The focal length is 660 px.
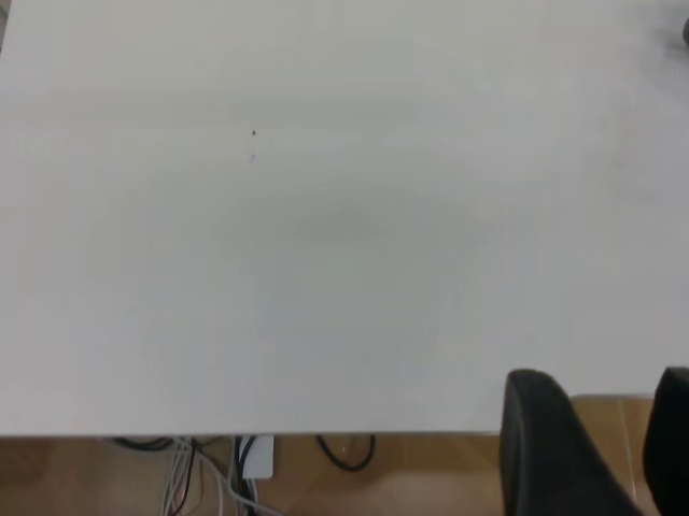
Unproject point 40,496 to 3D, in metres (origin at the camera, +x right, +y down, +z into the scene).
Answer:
(-0.425, 0.315, 0.908)

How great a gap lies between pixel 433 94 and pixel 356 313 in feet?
0.642

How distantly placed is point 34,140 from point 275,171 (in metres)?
0.192

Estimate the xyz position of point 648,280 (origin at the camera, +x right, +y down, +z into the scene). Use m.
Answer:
(0.213, 0.010, 0.479)

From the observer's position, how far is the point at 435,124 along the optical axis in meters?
0.527

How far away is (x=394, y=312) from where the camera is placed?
0.473 metres

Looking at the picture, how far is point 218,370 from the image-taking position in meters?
0.460

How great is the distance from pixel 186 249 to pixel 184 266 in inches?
0.51

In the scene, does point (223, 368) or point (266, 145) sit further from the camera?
point (266, 145)

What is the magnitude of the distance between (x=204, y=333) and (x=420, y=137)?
226mm

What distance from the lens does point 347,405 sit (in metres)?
0.450

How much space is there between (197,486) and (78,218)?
52.6cm

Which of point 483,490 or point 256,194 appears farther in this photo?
point 483,490

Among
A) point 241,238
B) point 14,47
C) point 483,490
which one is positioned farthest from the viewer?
point 483,490

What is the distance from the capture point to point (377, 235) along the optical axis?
0.494 meters

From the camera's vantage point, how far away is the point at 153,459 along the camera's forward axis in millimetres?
925

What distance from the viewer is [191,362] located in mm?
462

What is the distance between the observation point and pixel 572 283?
0.479 meters

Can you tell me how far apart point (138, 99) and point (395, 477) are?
58.7cm

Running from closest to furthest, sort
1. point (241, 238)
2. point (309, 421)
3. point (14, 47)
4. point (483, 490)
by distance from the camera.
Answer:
1. point (309, 421)
2. point (241, 238)
3. point (14, 47)
4. point (483, 490)

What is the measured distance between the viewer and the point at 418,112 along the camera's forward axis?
20.90 inches

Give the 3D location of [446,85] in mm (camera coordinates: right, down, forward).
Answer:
(77, -148, 540)

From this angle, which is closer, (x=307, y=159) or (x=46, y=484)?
(x=307, y=159)
